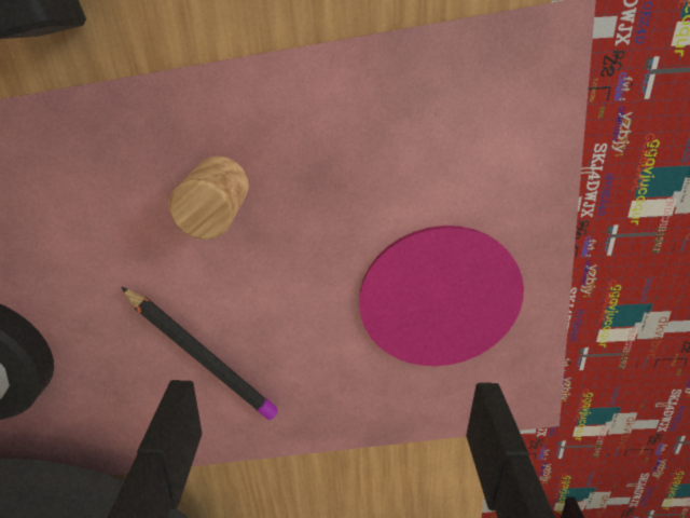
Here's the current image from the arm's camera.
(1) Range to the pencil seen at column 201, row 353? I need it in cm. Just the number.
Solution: 29.3
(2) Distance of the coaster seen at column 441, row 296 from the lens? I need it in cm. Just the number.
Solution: 27.9
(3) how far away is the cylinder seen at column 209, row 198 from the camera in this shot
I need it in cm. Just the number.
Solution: 20.9
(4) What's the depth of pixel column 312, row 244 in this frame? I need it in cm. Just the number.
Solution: 26.7
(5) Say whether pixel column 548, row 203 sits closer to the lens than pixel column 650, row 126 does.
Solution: Yes.
